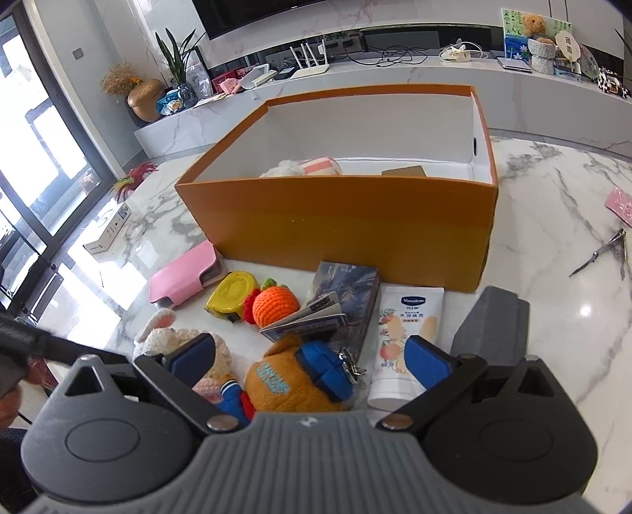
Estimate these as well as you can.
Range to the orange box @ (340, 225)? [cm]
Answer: About 23.8 cm
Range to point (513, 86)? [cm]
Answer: About 90.5 cm
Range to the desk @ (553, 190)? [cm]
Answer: About 28.3 cm
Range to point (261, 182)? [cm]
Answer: About 23.3 cm
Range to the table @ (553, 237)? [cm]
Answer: About 24.3 cm
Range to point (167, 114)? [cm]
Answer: About 181.2 cm
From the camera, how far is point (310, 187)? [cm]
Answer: About 21.7 cm
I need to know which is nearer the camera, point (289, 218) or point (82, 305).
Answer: Point (289, 218)
